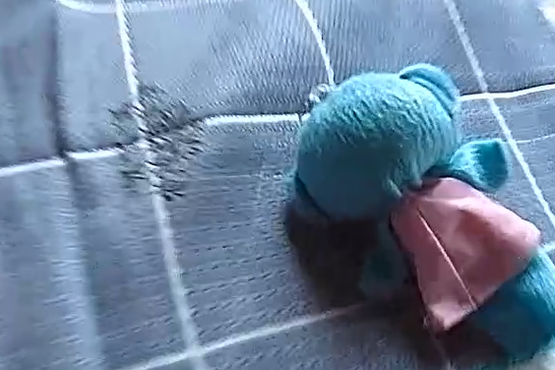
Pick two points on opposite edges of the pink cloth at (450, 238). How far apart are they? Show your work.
True span ≈ 5.6 cm
Edge pixels: (412, 193), (494, 290)
Apparent span = √((494 - 412)² + (290 - 193)²) = 127 px
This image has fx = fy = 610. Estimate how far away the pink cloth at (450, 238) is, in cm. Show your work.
Distance from the camera = focal length · true span / apparent span = 610 · 5.6 / 127 = 26.9 cm
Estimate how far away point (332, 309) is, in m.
0.263
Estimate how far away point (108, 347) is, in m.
0.223
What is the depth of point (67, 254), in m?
0.234
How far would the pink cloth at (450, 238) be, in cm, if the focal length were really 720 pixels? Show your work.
Distance from the camera = focal length · true span / apparent span = 720 · 5.6 / 127 = 31.7 cm
